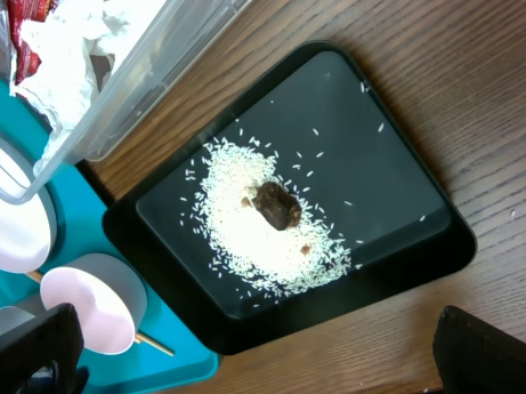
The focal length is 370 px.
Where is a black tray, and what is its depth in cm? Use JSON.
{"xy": [310, 95], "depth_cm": 27.3}
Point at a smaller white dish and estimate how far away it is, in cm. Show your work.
Position in the image: (95, 283)
Edges: (65, 266), (135, 334)
Size in the image = √((135 - 65)² + (334 - 266)²) = 98 px
Actual size ≈ 10.1 cm
Depth = focal length × actual size / size in the image = 370 × 10.1 / 98 = 38.1 cm
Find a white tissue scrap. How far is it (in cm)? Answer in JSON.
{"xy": [134, 7], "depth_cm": 26.0}
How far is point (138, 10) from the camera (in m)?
0.262
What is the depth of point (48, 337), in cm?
8.1
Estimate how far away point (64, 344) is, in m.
0.088
